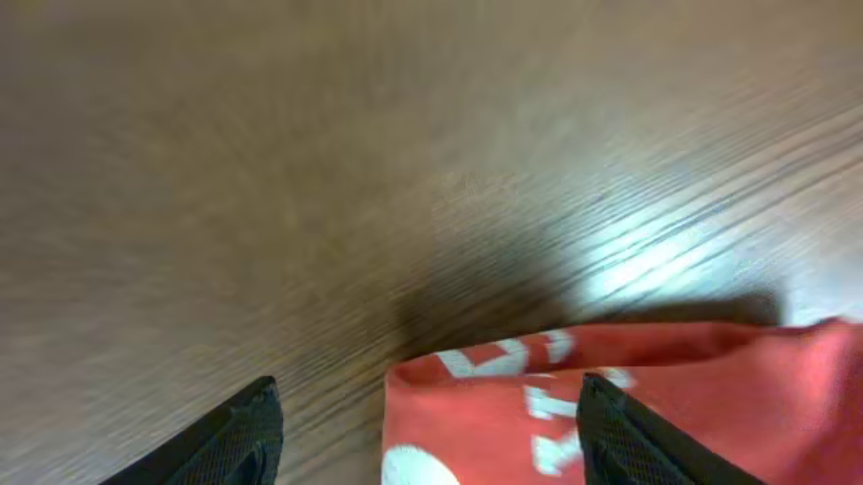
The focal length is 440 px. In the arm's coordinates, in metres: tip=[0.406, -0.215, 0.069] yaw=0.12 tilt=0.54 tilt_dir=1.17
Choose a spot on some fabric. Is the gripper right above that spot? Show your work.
Fabric: at (753, 385)
Going straight down, the gripper lands at: (376, 331)
Offset right in the picture ≈ 0.151 m
Offset up in the picture ≈ -0.024 m
Picture right, in the arm's axes = (cos(yaw), sin(yaw)) = (cos(0.12), sin(0.12)) = (0.993, 0.120)
Picture up, in the arm's axes = (-sin(yaw), cos(yaw)) = (-0.120, 0.993)
Move = offset right × picture right + offset up × picture up = 0.151 × (0.993, 0.120) + (-0.024) × (-0.120, 0.993) = (0.153, -0.006) m
Goal = tip + move = (0.406, -0.215) + (0.153, -0.006) = (0.559, -0.221) m
Distance to move = √(0.153² + (-0.006)²) = 0.153 m
Lined up (within 0.02 m)? 0.153 ≥ 0.02, so no
